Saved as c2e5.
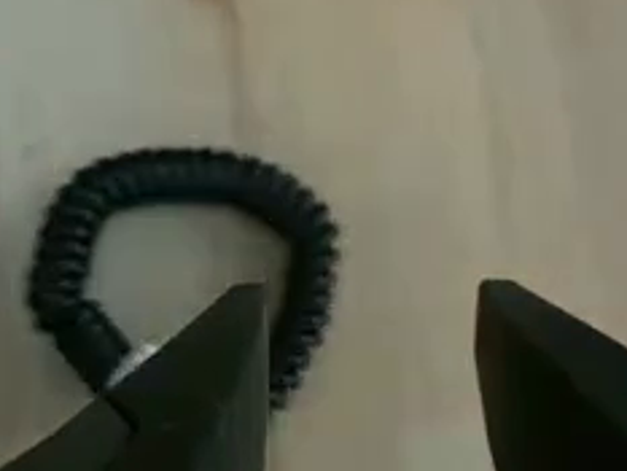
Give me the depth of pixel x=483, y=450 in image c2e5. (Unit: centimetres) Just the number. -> 17.0
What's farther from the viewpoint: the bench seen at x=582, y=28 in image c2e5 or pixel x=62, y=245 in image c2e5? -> bench seen at x=582, y=28 in image c2e5
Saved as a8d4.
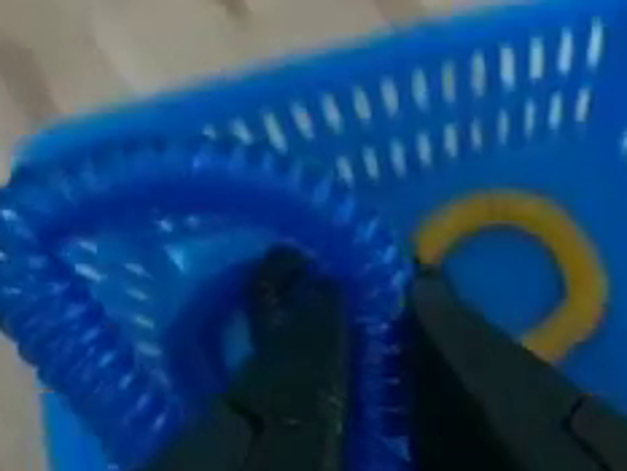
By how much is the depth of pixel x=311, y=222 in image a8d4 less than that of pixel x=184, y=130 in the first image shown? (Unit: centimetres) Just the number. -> 5.7
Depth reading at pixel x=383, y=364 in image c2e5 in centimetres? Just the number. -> 16.8
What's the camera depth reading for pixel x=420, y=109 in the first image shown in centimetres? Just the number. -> 17.2
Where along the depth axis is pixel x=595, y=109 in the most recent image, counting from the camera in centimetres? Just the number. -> 22.1
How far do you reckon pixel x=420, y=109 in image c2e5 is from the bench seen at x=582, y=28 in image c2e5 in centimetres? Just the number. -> 4.0
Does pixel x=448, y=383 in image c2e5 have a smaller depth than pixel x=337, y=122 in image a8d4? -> Yes.
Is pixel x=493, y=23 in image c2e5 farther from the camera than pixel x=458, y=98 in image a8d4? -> No.
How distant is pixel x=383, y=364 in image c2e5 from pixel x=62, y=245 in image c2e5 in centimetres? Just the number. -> 6.3
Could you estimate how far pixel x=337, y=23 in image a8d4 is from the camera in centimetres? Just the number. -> 26.3
